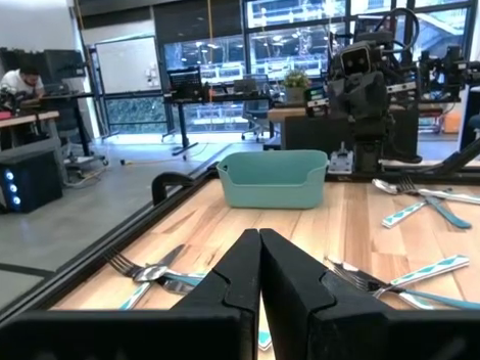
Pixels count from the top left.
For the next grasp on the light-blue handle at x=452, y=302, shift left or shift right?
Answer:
right
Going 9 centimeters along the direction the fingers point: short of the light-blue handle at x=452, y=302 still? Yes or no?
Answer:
yes
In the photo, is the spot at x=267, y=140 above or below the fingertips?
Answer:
above
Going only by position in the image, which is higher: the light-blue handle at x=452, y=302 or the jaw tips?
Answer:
the jaw tips
